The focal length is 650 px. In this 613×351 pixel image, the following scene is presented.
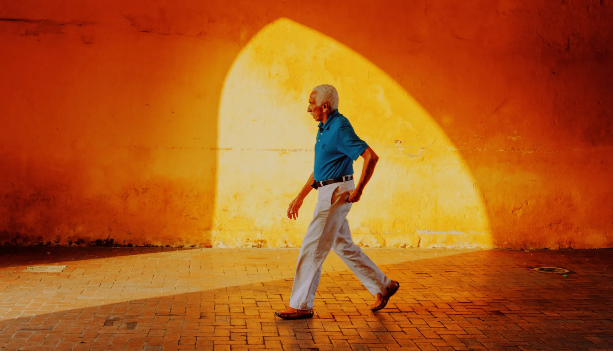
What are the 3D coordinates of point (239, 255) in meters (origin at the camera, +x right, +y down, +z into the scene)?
(-0.85, 1.01, 8.20)

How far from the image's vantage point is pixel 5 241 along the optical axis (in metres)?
8.23

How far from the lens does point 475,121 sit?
29.5 ft

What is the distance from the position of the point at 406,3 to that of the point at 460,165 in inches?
91.9

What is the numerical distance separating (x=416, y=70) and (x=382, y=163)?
1350 mm

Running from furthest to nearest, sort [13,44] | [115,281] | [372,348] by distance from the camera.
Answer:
[13,44]
[115,281]
[372,348]

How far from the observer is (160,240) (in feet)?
27.9

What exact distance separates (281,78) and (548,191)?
406cm

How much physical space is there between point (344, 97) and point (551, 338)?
465 centimetres

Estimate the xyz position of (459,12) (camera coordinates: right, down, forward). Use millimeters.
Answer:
(2096, -2241, 8875)

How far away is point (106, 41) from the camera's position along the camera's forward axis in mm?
8281

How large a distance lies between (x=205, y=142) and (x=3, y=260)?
280cm

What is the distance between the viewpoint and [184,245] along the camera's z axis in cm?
858

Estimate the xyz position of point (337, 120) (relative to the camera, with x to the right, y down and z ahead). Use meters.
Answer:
(0.26, -0.45, 5.29)

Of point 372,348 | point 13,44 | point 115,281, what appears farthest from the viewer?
point 13,44

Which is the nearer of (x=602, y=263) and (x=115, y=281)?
(x=115, y=281)

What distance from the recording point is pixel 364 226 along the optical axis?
8.88 metres

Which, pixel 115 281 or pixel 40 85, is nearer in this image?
pixel 115 281

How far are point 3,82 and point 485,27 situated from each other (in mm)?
6393

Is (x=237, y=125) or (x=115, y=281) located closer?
(x=115, y=281)

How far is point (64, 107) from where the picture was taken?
8.26 metres

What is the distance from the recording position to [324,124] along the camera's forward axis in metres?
5.39

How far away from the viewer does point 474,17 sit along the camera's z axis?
8906 mm
